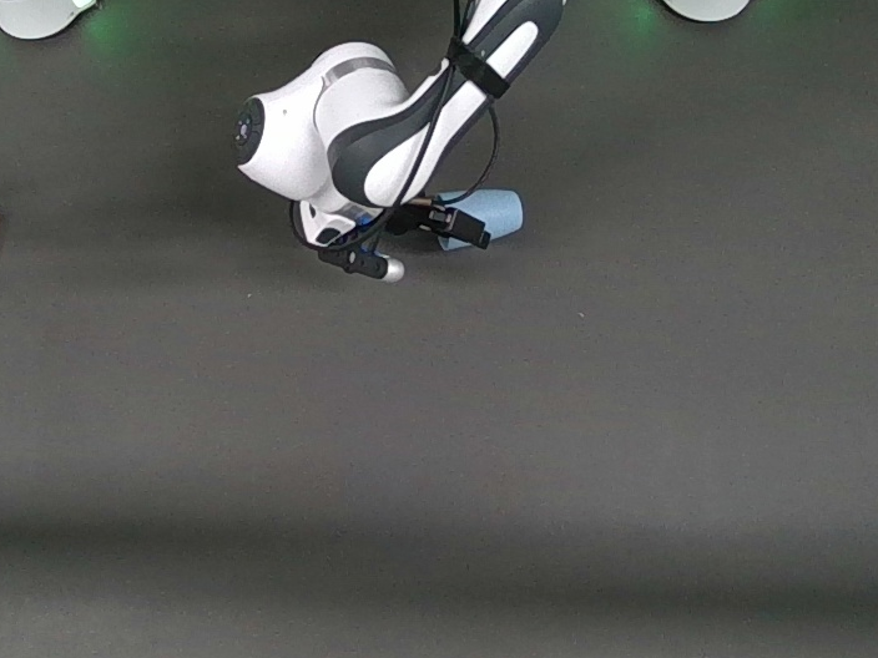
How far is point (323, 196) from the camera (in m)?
0.85
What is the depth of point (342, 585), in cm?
97.5
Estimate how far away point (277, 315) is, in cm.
109.7
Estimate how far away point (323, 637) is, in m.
0.95
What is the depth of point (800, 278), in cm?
107.9
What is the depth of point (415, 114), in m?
0.70
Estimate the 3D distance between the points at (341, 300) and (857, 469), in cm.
67.0
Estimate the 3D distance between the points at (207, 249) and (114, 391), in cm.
22.8
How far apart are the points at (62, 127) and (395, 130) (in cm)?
69.3
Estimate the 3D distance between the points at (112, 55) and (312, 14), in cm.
31.2
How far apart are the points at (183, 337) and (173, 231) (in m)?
0.16
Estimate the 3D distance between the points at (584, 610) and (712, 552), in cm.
16.9
